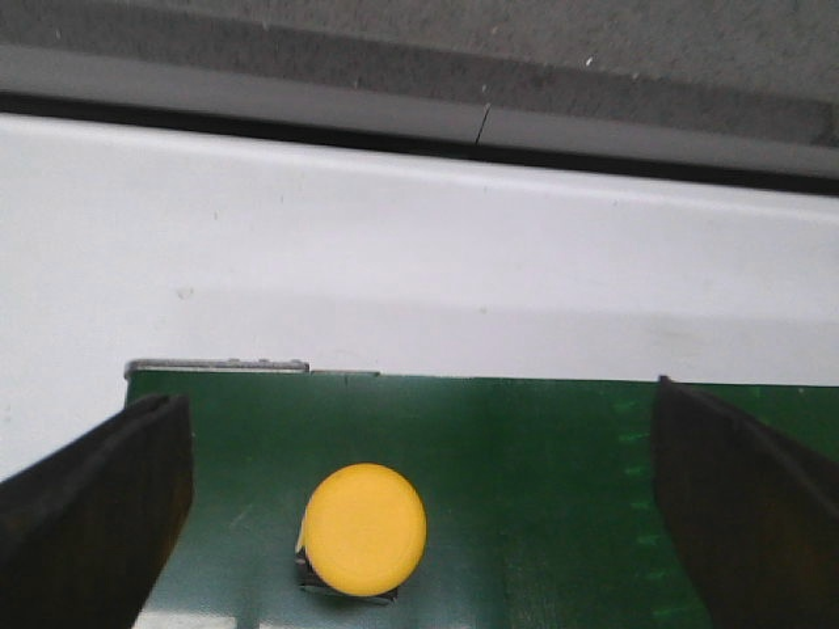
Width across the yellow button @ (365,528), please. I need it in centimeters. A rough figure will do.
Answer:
About 4 centimeters across.
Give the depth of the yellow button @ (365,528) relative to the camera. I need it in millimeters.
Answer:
200 millimeters.
